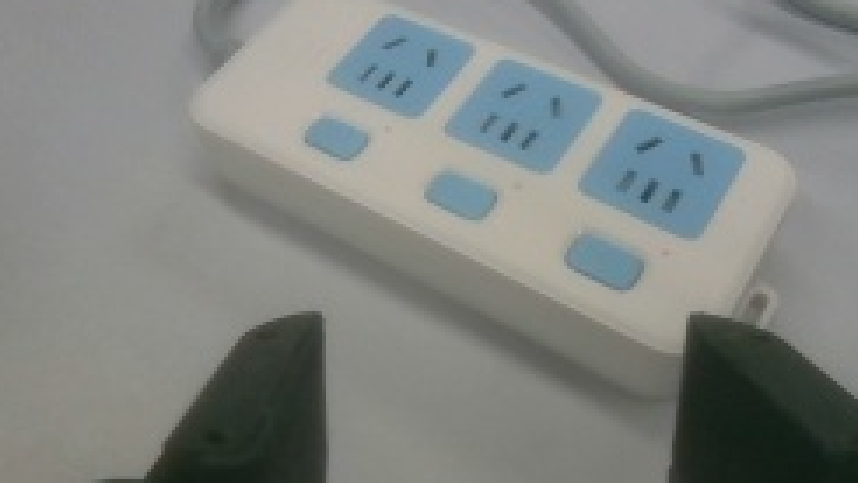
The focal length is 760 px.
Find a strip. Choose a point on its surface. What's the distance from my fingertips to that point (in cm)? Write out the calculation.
Where the fingertips would meet: at (496, 362), depth ≈ 11.2 cm
Strip: at (492, 183), depth ≈ 20.5 cm
Forward = object depth - fingertip depth = 20.5 - 11.2 = 9.3 cm
Right of the fingertips ≈ 0.6 cm
Down from the fingertips ≈ -4.3 cm
Distance = sqrt(forward^2 + right^2 + down^2) = sqrt(9.3^2 + 0.6^2 + (-4.3)^2) = 10.3 cm
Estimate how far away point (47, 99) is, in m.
0.28
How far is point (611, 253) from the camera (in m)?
0.19
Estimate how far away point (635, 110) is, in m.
0.21
